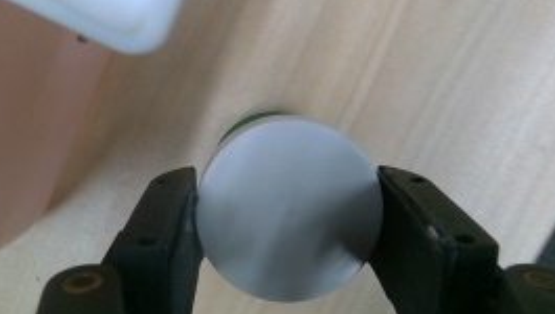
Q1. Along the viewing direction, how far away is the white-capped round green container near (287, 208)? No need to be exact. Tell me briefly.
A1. Somewhere near 0.09 m.

